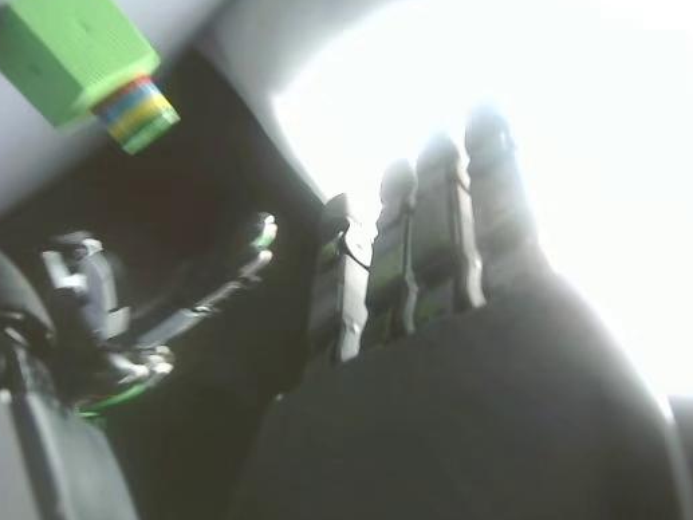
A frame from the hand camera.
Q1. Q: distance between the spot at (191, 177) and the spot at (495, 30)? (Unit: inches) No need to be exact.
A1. 26

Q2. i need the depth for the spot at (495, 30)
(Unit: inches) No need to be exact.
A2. 18

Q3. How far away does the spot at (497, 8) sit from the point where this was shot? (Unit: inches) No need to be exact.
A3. 17

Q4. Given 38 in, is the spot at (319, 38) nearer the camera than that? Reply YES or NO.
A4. YES.

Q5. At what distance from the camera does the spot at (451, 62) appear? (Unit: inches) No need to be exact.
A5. 19

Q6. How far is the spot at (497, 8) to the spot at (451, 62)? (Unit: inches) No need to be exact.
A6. 3

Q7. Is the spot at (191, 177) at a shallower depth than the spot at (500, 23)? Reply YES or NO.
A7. NO.

